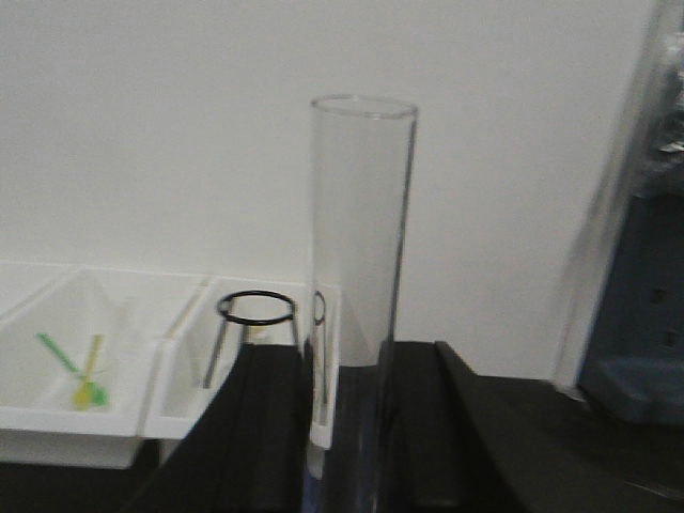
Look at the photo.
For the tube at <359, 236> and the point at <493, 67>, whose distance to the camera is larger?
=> The point at <493, 67>.
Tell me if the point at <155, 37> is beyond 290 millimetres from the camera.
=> Yes.
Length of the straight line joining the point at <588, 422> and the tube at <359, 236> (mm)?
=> 641 millimetres.
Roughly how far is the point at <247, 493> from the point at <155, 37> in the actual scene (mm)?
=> 605 millimetres.
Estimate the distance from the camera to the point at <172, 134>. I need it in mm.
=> 614 millimetres.
